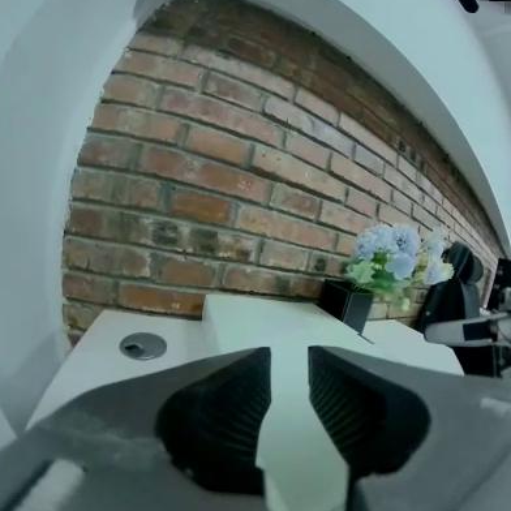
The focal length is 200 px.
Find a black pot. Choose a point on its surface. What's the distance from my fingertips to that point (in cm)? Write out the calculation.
Where the fingertips would meet: pixel (299, 337), depth ≈ 11.0 cm
Black pot: pixel (347, 304), depth ≈ 37.7 cm
Forward = object depth − fingertip depth = 37.7 − 11.0 = 26.7 cm
Right of the fingertips ≈ 11.4 cm
Down from the fingertips ≈ 6.2 cm
Distance = √(forward² + right² + down²) = √(26.7² + 11.4² + 6.2²) = 29.7 cm
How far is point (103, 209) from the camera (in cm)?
24.6
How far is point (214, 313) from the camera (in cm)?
26.1
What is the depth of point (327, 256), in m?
0.448
